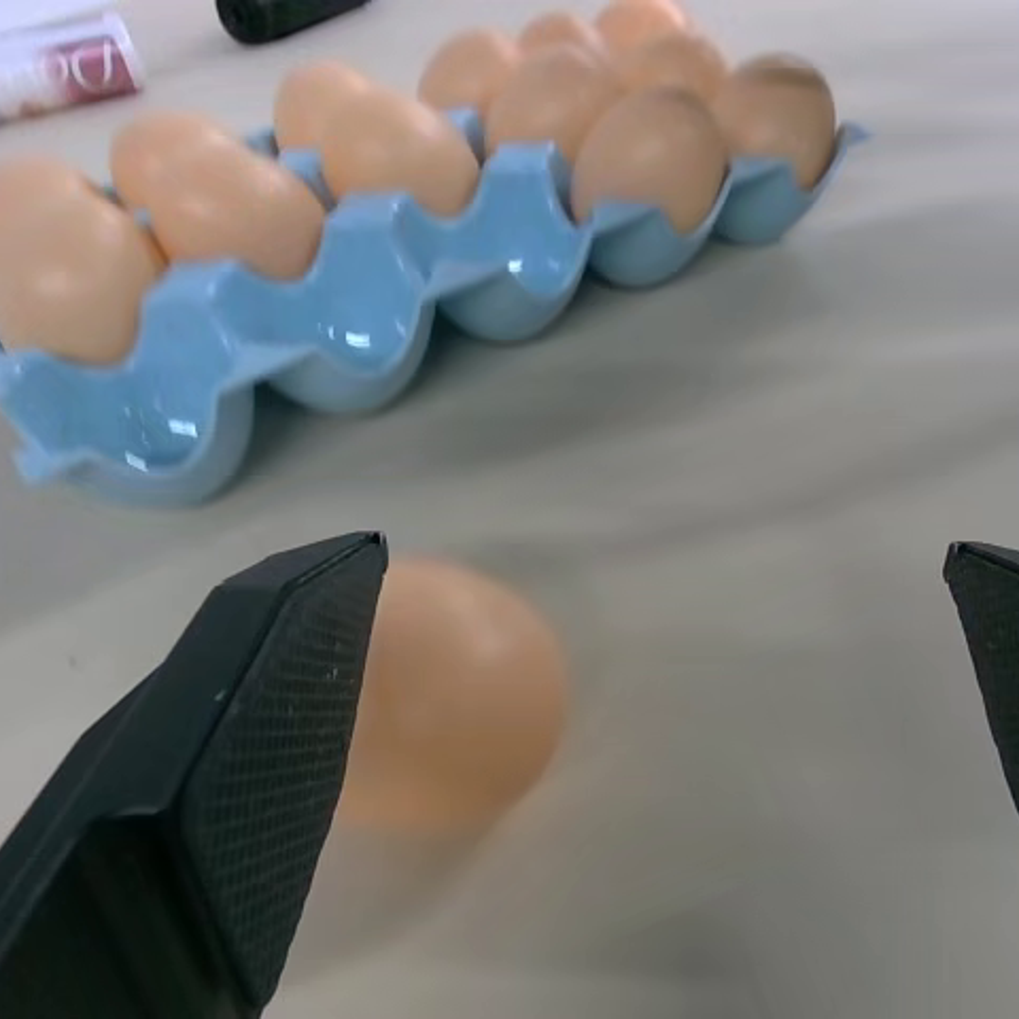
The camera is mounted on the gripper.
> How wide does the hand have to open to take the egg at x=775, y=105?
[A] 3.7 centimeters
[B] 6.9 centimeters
A
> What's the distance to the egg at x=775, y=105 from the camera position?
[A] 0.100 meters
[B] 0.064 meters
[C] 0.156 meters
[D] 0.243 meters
D
